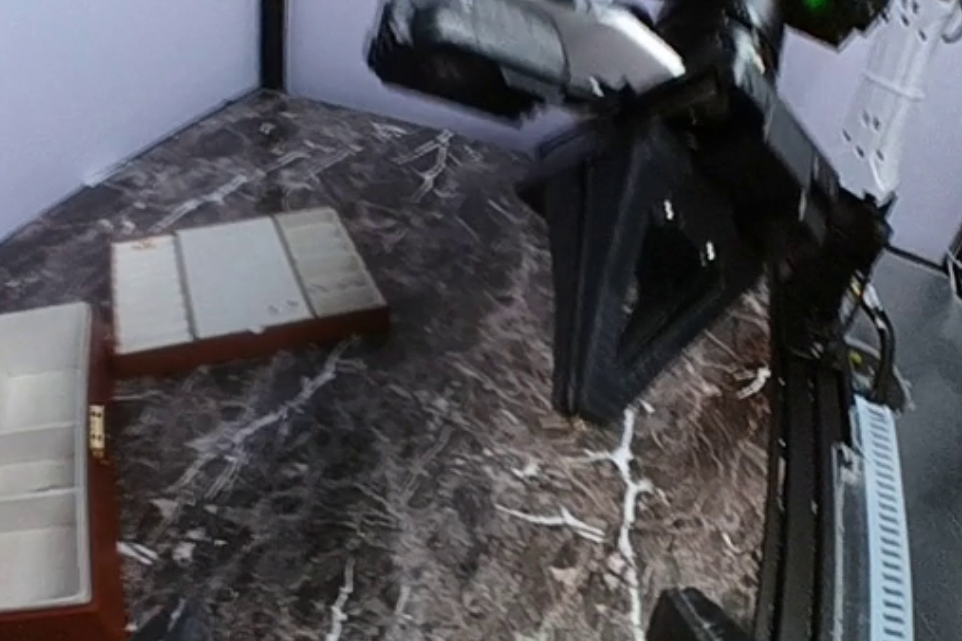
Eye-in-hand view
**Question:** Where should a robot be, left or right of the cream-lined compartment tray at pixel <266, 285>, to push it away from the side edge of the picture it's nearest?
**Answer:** left

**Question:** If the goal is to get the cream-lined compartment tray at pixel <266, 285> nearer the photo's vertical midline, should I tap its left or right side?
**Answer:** left

